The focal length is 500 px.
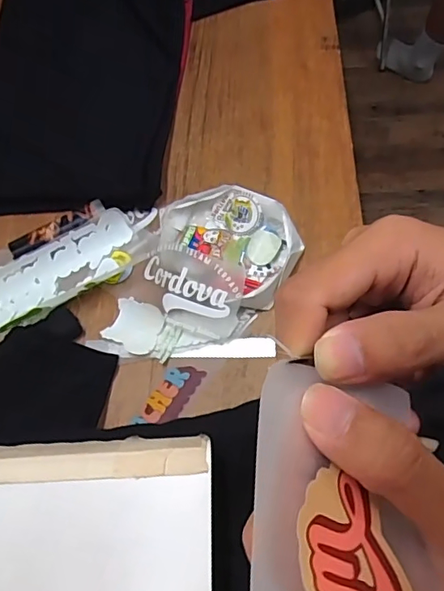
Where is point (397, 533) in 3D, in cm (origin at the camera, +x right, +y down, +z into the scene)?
(5.1, 6.9, 14.4)

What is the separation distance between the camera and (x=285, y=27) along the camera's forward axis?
35.32 inches

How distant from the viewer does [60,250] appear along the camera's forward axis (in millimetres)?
756

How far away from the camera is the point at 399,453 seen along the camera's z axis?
0.131m

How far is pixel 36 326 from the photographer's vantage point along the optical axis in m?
0.708

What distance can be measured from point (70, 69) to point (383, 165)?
1.134m

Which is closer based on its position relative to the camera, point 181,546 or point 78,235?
point 181,546

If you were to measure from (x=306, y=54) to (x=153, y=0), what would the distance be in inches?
11.36

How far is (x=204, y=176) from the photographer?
31.34 inches

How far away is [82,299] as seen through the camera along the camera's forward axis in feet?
2.432

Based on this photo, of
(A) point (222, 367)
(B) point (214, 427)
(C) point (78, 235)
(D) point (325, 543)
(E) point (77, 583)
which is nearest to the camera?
(D) point (325, 543)

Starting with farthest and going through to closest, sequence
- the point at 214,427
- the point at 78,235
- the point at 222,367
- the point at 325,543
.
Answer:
1. the point at 78,235
2. the point at 222,367
3. the point at 214,427
4. the point at 325,543

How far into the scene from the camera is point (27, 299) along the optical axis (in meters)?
0.759

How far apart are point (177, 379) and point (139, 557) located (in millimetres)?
254

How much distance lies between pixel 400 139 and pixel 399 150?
0.050 metres

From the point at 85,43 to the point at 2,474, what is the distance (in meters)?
0.707

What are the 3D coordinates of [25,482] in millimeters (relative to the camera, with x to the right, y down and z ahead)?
(-179, 172, 488)

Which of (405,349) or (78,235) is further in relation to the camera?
(78,235)

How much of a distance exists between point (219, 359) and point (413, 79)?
1555mm

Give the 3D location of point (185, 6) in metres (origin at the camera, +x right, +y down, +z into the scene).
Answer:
(-0.063, -0.532, 0.921)

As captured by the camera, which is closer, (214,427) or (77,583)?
(77,583)

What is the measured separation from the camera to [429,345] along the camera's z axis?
147 mm

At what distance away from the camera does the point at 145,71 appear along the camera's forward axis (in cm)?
86.9
